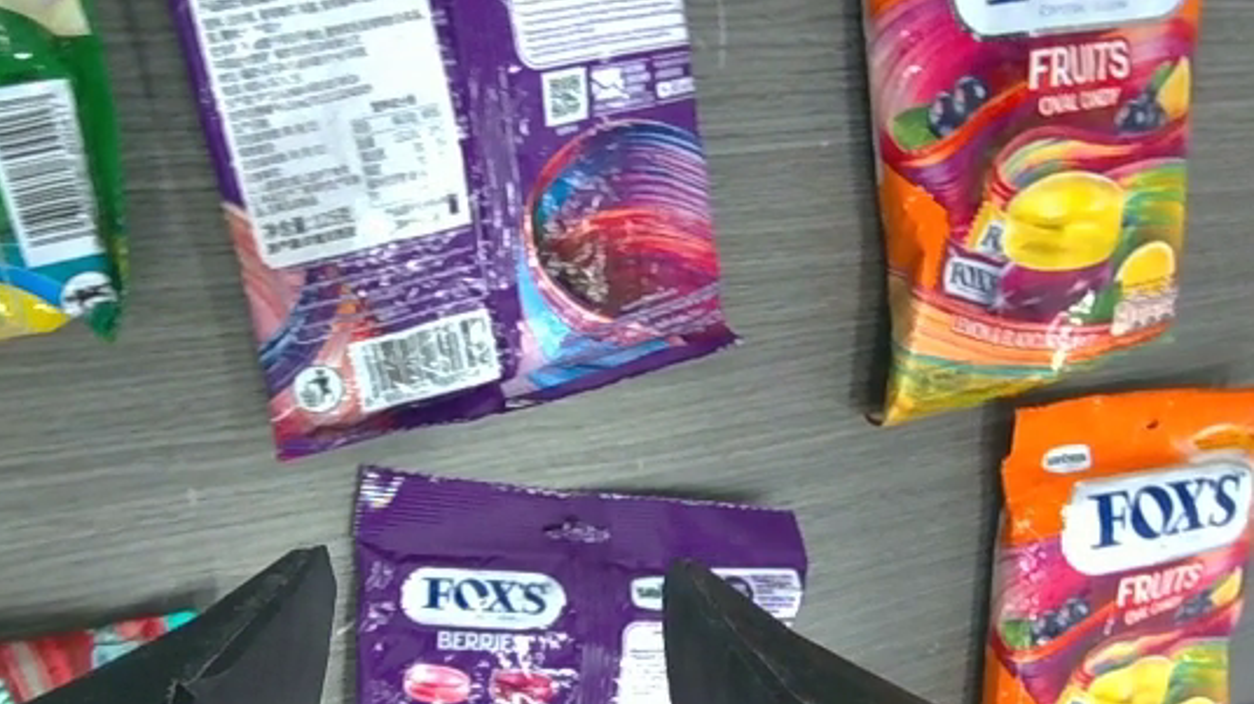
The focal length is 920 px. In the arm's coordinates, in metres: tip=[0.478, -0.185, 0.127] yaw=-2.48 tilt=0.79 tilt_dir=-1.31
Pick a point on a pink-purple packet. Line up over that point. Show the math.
Pink-purple packet: pixel (445, 90)
Spot straight below the gripper: (353, 467)
Error right in the image: about 0.014 m
Error up in the image: about 0.090 m
Image right, in the arm's axes = (cos(yaw), sin(yaw)) = (cos(-2.48), sin(-2.48)) = (-0.789, -0.614)
Image up, in the arm's axes = (-sin(yaw), cos(yaw)) = (0.614, -0.789)
Move = error right * image right + error up * image up = 0.014 * (-0.789, -0.614) + 0.090 * (0.614, -0.789) = (0.044, -0.080) m
Goal = tip + move = (0.478, -0.185) + (0.044, -0.080) = (0.522, -0.265) m
Distance to move = sqrt(0.044^2 + (-0.080)^2) = 0.091 m
Lined up before the move (within 0.02 m)? 0.091 >= 0.02, so no
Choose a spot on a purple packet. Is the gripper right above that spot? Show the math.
Purple packet: pixel (576, 59)
Spot straight below the gripper: (353, 467)
Error right in the image: about 0.047 m
Error up in the image: about 0.101 m
Image right, in the arm's axes = (cos(yaw), sin(yaw)) = (cos(-2.48), sin(-2.48)) = (-0.789, -0.614)
Image up, in the arm's axes = (-sin(yaw), cos(yaw)) = (0.614, -0.789)
Move = error right * image right + error up * image up = 0.047 * (-0.789, -0.614) + 0.101 * (0.614, -0.789) = (0.025, -0.109) m
Goal = tip + move = (0.478, -0.185) + (0.025, -0.109) = (0.503, -0.294) m
Distance to move = sqrt(0.025^2 + (-0.109)^2) = 0.112 m
Lined up (within 0.02 m)? 0.112 >= 0.02, so no
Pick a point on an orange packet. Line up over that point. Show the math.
Orange packet: pixel (1028, 24)
Spot straight below the gripper: (353, 467)
Error right in the image: about 0.192 m
Error up in the image: about 0.126 m
Image right, in the arm's axes = (cos(yaw), sin(yaw)) = (cos(-2.48), sin(-2.48)) = (-0.789, -0.614)
Image up, in the arm's axes = (-sin(yaw), cos(yaw)) = (0.614, -0.789)
Move = error right * image right + error up * image up = 0.192 * (-0.789, -0.614) + 0.126 * (0.614, -0.789) = (-0.074, -0.217) m
Goal = tip + move = (0.478, -0.185) + (-0.074, -0.217) = (0.404, -0.402) m
Distance to move = sqrt((-0.074)^2 + (-0.217)^2) = 0.229 m
Lined up before the move (within 0.02 m)? 0.229 >= 0.02, so no
